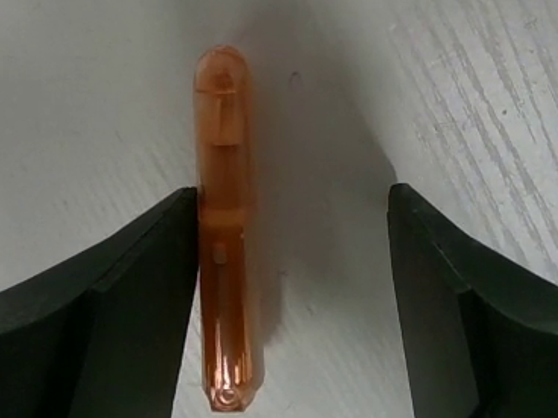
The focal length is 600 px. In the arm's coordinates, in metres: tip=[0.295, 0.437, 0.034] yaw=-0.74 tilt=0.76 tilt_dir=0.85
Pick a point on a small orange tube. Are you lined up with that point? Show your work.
Small orange tube: pixel (223, 82)
Going straight down, the gripper lands at: (295, 195)
Error right in the picture ≈ -0.015 m
Error up in the picture ≈ 0.030 m
Picture right, in the arm's axes = (cos(yaw), sin(yaw)) = (cos(-0.74), sin(-0.74)) = (0.738, -0.674)
Picture up, in the arm's axes = (-sin(yaw), cos(yaw)) = (0.674, 0.738)
Move = error right × picture right + error up × picture up = -0.015 × (0.738, -0.674) + 0.030 × (0.674, 0.738) = (0.009, 0.032) m
New position = tip + move = (0.295, 0.437) + (0.009, 0.032) = (0.304, 0.469) m
Distance to move = √(0.009² + 0.032²) = 0.033 m
Lined up (within 0.02 m)? 0.033 ≥ 0.02, so no
